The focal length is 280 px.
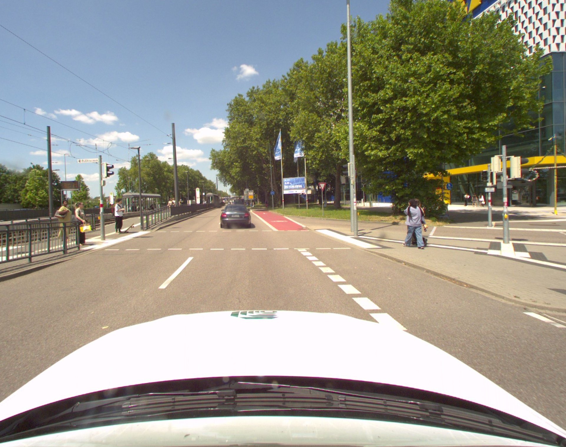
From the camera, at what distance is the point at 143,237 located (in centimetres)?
1204

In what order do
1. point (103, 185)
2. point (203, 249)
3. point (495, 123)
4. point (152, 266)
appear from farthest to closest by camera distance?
point (495, 123)
point (103, 185)
point (203, 249)
point (152, 266)

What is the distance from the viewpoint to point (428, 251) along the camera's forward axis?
28.6ft

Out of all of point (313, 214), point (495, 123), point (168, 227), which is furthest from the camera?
point (313, 214)

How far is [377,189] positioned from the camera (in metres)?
23.0

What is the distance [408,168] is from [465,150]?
3596 mm

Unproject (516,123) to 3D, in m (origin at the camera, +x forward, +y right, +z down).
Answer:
(20.38, 15.22, -6.60)

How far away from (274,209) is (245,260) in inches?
1314

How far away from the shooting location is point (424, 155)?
19641 millimetres

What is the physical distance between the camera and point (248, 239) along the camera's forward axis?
11.4 meters

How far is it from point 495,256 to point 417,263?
3170 millimetres

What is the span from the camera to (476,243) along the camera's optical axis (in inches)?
437

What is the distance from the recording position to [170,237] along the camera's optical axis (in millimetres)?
12152

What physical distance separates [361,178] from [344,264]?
1833 centimetres

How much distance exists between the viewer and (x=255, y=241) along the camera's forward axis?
1083 cm

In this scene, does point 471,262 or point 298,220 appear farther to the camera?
point 298,220

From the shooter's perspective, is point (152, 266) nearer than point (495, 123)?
Yes

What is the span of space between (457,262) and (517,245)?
5029 millimetres

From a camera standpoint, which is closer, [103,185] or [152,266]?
[152,266]

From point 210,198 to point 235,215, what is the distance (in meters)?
50.3

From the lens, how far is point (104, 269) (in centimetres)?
612

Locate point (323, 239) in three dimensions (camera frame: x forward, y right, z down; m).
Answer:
(11.60, 1.54, 0.62)

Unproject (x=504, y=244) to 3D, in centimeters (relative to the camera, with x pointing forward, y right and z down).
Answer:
(1080, 746, 67)
